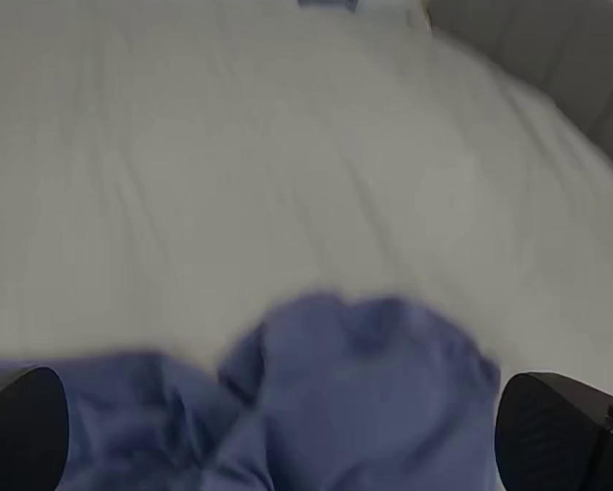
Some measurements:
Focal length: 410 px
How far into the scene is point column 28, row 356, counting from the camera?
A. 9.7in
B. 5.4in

A. 9.7in

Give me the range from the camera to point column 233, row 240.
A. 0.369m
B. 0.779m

A. 0.369m

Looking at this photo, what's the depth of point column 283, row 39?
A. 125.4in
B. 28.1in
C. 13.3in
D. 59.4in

B. 28.1in

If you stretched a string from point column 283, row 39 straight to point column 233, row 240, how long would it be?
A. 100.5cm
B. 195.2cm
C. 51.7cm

C. 51.7cm

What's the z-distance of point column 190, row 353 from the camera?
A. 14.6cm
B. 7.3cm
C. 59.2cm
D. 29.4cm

D. 29.4cm

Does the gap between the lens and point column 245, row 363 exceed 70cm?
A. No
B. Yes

A. No

